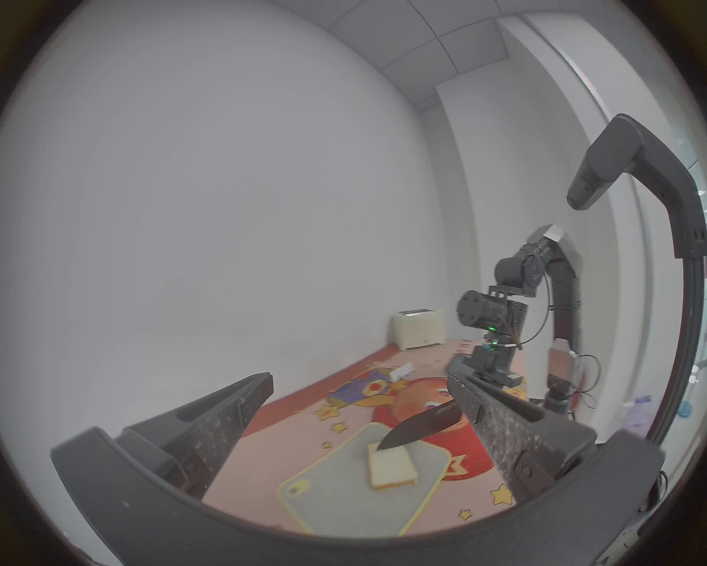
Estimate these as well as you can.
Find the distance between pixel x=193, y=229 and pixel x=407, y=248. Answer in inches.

~35.0 inches

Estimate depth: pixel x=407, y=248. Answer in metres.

~0.952 metres

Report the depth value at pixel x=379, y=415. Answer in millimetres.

~425 millimetres

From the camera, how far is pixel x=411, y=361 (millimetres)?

~719 millimetres

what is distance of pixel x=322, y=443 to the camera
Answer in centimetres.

~34.0 centimetres

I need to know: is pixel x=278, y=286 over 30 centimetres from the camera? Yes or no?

Yes

